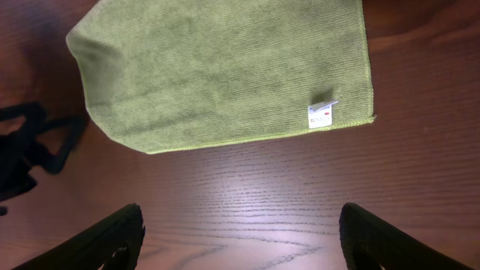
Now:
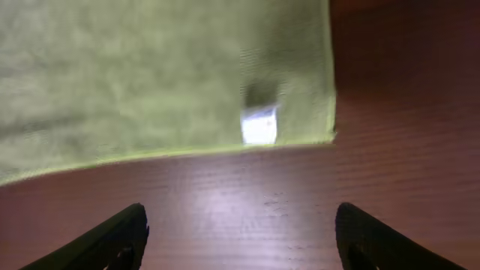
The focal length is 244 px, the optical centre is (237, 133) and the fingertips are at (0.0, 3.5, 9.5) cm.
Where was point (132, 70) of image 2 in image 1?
[226, 83]
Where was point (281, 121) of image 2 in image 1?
[335, 111]
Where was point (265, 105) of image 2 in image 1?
[324, 101]
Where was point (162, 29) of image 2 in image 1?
[248, 55]
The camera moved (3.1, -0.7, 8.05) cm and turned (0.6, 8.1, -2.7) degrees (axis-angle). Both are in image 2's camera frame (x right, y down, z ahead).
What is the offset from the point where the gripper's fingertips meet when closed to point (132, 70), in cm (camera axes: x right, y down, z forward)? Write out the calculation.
In image 1: (226, 83)
Lens distortion: small
With the camera's turn undone = (226, 83) rotated by (-0.6, -8.1, 2.7) degrees = (193, 84)
Parallax in x = 193 - 132 = 61 px
Pixels from centre = 193 - 237 = -44 px
Depth = (focal length × move right - pixels from centre × move ahead) / parallax = (244 × 3.1 - (-44) × 8.05) / 61 = (756.4 - (-354.2)) / 61 = 1110.6 / 61 = 18.2 cm
Right of the camera = (x - centre x) × depth / focal length = (132 - 237) × 18.2 / 244 = -7.8 cm
Down from the camera = (y - centre y) × depth / focal length = (70 - 133) × 18.2 / 244 = -4.7 cm
From the fingertips = (right, down, depth) - fingertips = (-7.8, -4.7, 18.2) - (0.0, 3.5, 9.5) = (-7.8, -8.2, 8.7) cm
Between the fingers? no
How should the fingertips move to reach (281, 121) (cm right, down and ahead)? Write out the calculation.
In image 1: (335, 111)
Lens distortion: small
With the camera's turn undone = (335, 111) rotated by (-0.6, -8.1, 2.7) degrees = (298, 118)
Parallax in x = 298 - 281 = 17 px
Pixels from centre = 298 - 237 = 61 px
Depth = (focal length × move right - pixels from centre × move ahead) / parallax = (244 × 3.1 - 61 × 8.05) / 17 = (756.4 - 491.05) / 17 = 265.35 / 17 = 15.6 cm
Right of the camera = (x - centre x) × depth / focal length = (281 - 237) × 15.6 / 244 = 2.8 cm
Down from the camera = (y - centre y) × depth / focal length = (121 - 133) × 15.6 / 244 = -0.8 cm
From the fingertips = (right, down, depth) - fingertips = (2.8, -0.8, 15.6) - (0.0, 3.5, 9.5) = (2.8, -4.3, 6.1) cm
Between the fingers? no
